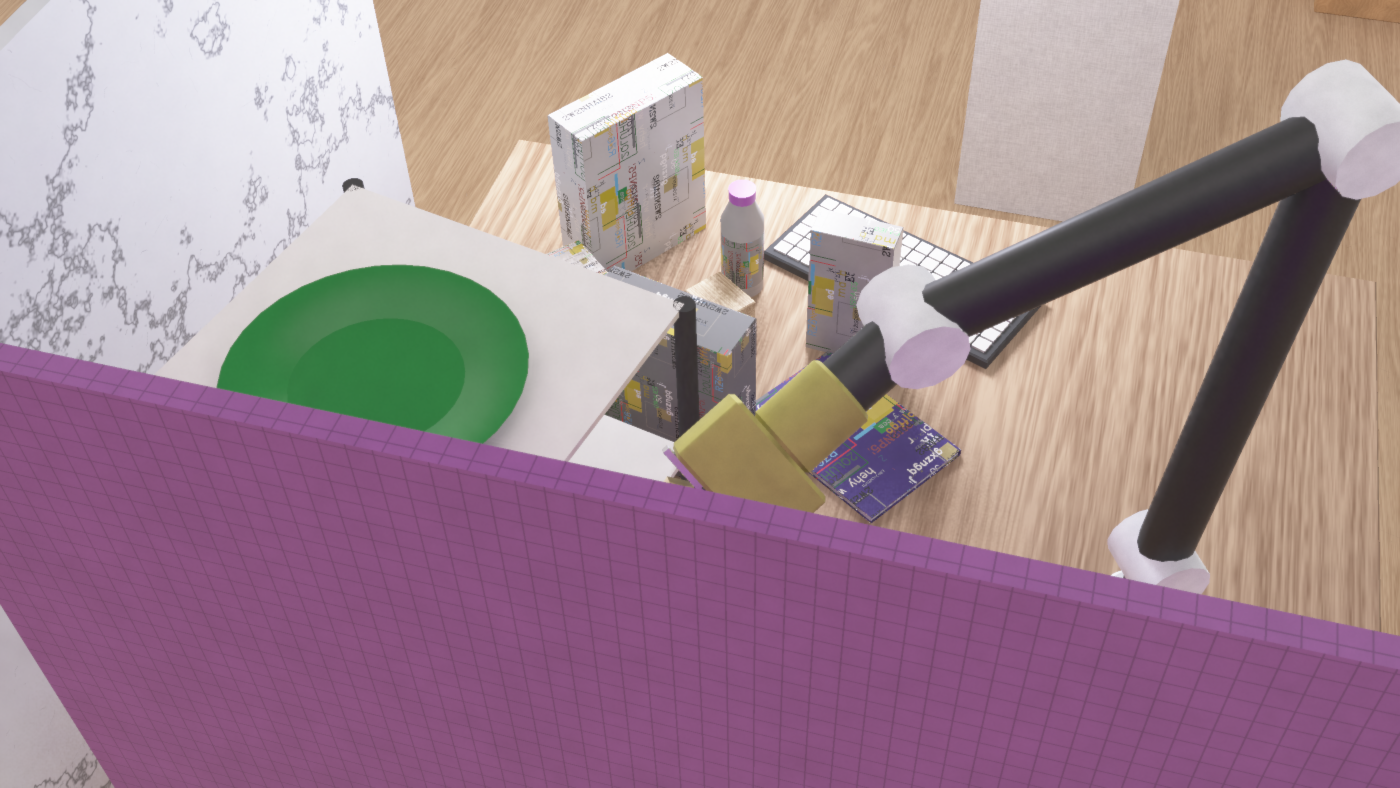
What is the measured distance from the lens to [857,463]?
1580 mm

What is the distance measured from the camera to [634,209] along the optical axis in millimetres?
1733

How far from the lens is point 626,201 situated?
5.628ft

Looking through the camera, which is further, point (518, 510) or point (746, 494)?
point (746, 494)

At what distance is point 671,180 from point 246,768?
0.824 metres

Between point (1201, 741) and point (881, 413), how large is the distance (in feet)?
2.682

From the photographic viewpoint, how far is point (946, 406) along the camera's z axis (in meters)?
1.642

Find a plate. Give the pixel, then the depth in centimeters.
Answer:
[388, 351], 119.9 centimeters

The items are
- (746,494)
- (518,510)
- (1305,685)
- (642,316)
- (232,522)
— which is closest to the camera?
(1305,685)

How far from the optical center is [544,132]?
3.250 metres

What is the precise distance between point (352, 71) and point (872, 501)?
84.2 cm

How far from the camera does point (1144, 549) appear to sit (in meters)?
1.348

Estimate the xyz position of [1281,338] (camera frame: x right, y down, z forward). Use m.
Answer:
(0.432, -0.041, 1.142)

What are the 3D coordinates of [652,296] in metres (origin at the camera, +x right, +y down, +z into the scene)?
(-0.038, -0.079, 1.241)

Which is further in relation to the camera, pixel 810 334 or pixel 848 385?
pixel 810 334

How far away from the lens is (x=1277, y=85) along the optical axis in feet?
10.846

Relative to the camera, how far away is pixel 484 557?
896 mm

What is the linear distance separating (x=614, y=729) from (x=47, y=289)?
2.355 feet
